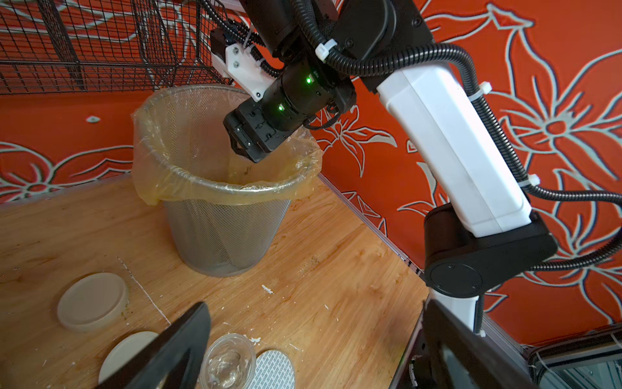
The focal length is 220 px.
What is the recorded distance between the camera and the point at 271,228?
0.422 metres

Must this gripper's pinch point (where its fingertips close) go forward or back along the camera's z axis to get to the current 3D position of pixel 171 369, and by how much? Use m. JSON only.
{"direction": "back", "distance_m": 0.020}

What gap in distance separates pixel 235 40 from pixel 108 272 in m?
0.443

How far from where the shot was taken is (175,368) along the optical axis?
0.255ft

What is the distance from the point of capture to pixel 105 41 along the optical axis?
0.368 metres

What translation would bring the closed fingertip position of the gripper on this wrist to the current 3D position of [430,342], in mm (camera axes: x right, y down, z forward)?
(48, 9, -5)

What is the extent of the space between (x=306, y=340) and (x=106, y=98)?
60.9cm

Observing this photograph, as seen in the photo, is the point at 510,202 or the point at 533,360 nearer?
the point at 510,202

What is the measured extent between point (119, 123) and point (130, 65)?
14.6 cm

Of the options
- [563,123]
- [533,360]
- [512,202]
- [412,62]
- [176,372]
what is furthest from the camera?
[533,360]

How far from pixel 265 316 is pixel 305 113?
38.5 cm

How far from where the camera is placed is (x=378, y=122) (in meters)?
0.678

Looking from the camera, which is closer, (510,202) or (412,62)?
(412,62)

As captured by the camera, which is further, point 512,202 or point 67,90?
point 67,90

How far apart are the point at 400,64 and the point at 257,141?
0.182 metres

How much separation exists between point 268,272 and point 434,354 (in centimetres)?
45.9

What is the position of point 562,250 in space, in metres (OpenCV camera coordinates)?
(0.568, 0.134, 0.498)

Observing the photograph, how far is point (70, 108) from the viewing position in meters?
0.409

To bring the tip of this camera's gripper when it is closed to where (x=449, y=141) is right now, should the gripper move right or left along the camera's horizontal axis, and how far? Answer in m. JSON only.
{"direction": "right", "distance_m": 0.119}

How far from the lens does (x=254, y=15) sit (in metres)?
0.221

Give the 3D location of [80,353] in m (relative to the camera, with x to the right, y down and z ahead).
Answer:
(-0.348, 0.230, 0.324)

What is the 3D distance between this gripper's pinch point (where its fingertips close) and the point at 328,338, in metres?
0.436

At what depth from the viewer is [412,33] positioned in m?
0.174

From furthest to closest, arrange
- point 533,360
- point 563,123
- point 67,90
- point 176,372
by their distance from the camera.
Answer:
point 533,360 > point 563,123 > point 67,90 > point 176,372

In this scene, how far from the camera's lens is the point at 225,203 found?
0.279m

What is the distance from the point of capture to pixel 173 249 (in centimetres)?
46.4

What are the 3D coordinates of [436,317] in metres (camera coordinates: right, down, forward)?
(0.048, 0.048, 0.086)
